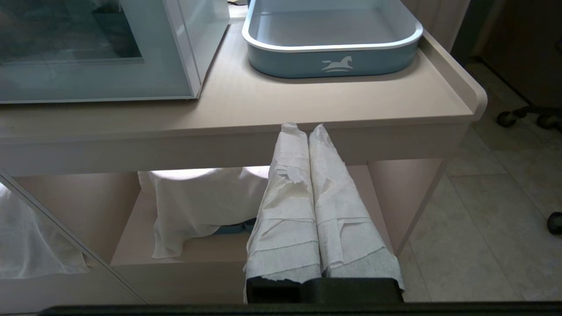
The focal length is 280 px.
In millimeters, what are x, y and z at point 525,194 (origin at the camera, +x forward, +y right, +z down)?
(1401, 1201, 175)

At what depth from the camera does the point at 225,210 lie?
776mm

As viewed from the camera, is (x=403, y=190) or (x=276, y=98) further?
(x=403, y=190)

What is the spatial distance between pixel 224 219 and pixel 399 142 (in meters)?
0.52

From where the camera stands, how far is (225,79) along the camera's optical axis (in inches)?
21.44

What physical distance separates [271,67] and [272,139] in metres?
0.15

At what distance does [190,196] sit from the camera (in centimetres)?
74.5

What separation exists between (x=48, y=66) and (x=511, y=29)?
8.217 ft

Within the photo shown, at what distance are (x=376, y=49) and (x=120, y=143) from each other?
18.16 inches

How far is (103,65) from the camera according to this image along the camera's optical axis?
0.44 m

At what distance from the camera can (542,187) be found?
1427 millimetres

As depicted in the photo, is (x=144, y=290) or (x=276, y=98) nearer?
(x=276, y=98)

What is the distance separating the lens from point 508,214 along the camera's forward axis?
1336mm

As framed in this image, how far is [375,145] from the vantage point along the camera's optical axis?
0.49 meters

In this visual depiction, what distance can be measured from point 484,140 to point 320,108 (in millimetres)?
1605

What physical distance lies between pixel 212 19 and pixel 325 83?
27.0 cm

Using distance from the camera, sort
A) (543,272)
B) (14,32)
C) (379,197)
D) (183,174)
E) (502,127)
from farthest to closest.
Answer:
(502,127), (543,272), (379,197), (183,174), (14,32)

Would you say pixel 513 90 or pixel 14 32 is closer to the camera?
pixel 14 32

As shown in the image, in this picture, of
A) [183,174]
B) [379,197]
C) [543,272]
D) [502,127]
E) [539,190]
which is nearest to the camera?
[183,174]

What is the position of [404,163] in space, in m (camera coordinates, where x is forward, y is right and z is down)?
(0.703, 0.302, 0.012)

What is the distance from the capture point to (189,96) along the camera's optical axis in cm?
47.8

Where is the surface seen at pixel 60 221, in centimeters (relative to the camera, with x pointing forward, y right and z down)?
(66.1, -51.3, 14.5)

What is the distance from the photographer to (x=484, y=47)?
217.8cm
